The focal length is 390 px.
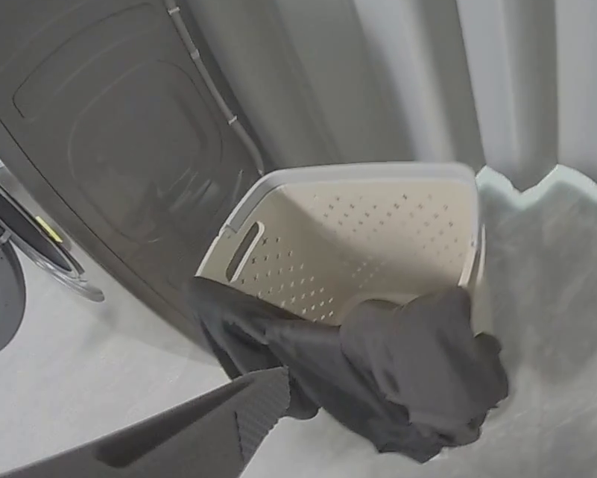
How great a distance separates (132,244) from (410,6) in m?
0.632

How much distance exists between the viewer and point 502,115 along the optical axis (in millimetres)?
694

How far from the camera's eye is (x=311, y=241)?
75.2 cm

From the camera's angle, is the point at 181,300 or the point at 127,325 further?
the point at 127,325

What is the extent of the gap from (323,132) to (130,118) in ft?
1.500

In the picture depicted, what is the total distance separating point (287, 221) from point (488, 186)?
534 millimetres

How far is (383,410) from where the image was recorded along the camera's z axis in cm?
52.5

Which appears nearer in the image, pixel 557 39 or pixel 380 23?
pixel 557 39

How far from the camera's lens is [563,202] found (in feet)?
2.450

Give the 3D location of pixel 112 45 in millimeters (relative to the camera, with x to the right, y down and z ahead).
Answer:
(-328, -297, 612)

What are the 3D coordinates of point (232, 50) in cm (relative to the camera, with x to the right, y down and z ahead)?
(-17.1, -41.0, 84.8)

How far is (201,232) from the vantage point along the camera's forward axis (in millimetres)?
806

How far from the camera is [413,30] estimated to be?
631 mm

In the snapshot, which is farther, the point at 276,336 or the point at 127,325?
the point at 127,325

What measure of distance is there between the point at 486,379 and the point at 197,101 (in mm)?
701

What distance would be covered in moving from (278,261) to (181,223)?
20.2 cm

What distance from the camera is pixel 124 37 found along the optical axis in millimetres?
627

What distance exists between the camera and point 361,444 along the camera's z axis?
673 millimetres

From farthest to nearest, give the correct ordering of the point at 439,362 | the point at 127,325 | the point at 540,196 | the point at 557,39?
1. the point at 127,325
2. the point at 540,196
3. the point at 557,39
4. the point at 439,362

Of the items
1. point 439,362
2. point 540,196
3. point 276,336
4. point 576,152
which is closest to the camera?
point 439,362

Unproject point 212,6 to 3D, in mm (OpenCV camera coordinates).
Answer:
(-217, -482, 785)

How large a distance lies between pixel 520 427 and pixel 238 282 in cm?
51.0

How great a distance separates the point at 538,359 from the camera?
58.5cm
